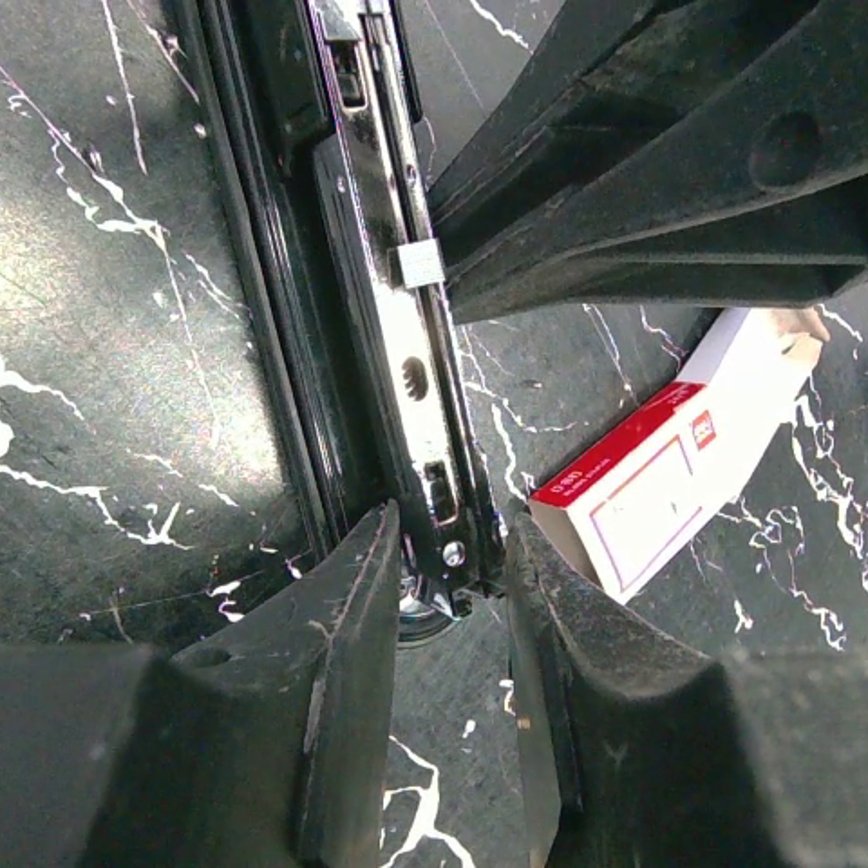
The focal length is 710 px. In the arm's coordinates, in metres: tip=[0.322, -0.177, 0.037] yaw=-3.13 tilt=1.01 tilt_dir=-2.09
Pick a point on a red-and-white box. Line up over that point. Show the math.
Red-and-white box: pixel (664, 489)
Spot straight below the gripper: (451, 528)
Error right in the picture ~ 0.079 m
Error up in the picture ~ 0.002 m
Picture right, in the arm's axes = (cos(yaw), sin(yaw)) = (cos(-3.13), sin(-3.13)) = (-1.000, -0.012)
Picture up, in the arm's axes = (-sin(yaw), cos(yaw)) = (0.012, -1.000)
Move = error right * picture right + error up * picture up = 0.079 * (-1.000, -0.012) + 0.002 * (0.012, -1.000) = (-0.079, -0.003) m
Target = tip + move = (0.322, -0.177) + (-0.079, -0.003) = (0.243, -0.180) m
Length of the move = sqrt((-0.079)**2 + (-0.003)**2) = 0.079 m
Already lined up (within 0.02 m)? 0.079 >= 0.02, so no
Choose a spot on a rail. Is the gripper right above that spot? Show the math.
Rail: pixel (402, 371)
Spot straight below the gripper: (451, 528)
Error right in the picture ~ -0.014 m
Error up in the picture ~ 0.033 m
Picture right, in the arm's axes = (cos(yaw), sin(yaw)) = (cos(-3.13), sin(-3.13)) = (-1.000, -0.012)
Picture up, in the arm's axes = (-sin(yaw), cos(yaw)) = (0.012, -1.000)
Move = error right * picture right + error up * picture up = -0.014 * (-1.000, -0.012) + 0.033 * (0.012, -1.000) = (0.014, -0.033) m
Target = tip + move = (0.322, -0.177) + (0.014, -0.033) = (0.336, -0.210) m
Length of the move = sqrt(0.014**2 + (-0.033)**2) = 0.036 m
Lined up (within 0.02 m)? 0.036 >= 0.02, so no
